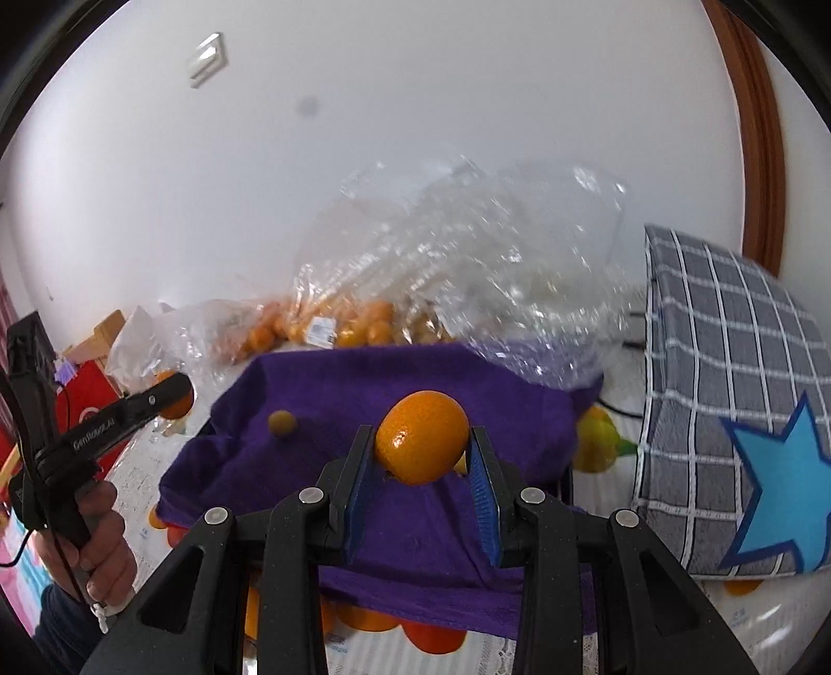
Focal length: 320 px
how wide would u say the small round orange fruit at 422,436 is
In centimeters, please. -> 3.0 cm
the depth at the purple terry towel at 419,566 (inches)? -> 6.3 in
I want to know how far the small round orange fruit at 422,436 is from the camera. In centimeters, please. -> 10.4 cm
